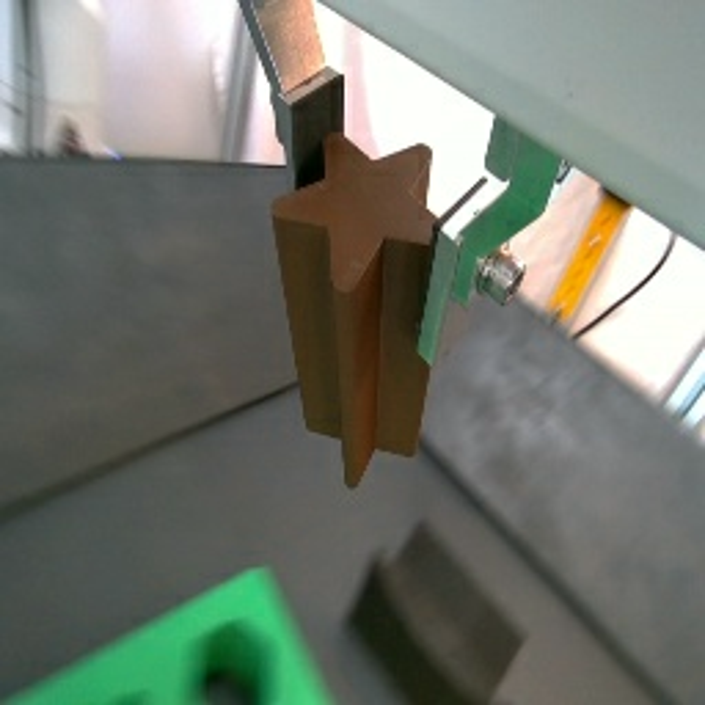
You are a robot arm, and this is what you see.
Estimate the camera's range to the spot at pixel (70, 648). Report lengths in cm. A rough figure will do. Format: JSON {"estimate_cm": 29}
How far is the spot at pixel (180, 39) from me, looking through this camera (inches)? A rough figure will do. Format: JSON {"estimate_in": 36}
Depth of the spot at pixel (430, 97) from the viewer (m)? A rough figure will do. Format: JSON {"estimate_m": 0.67}
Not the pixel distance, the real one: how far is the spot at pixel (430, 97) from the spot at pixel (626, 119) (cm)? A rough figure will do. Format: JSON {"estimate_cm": 68}
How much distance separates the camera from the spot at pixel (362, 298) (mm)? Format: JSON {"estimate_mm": 118}
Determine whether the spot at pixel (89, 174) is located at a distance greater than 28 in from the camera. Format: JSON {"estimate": false}
